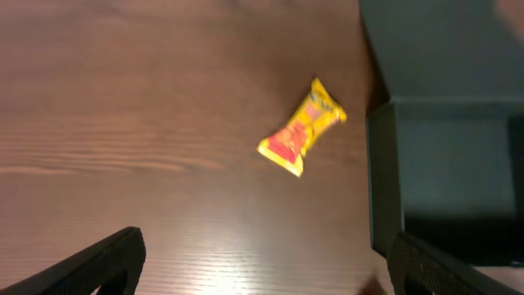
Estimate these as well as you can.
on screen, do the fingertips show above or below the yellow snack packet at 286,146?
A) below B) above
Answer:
A) below
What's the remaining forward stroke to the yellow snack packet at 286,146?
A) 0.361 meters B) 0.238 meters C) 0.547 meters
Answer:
B) 0.238 meters
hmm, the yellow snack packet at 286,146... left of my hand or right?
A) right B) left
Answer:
A) right
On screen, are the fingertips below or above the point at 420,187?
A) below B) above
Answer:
A) below
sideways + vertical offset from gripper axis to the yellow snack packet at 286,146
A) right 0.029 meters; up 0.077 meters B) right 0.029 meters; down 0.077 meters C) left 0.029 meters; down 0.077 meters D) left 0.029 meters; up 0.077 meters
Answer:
B) right 0.029 meters; down 0.077 meters
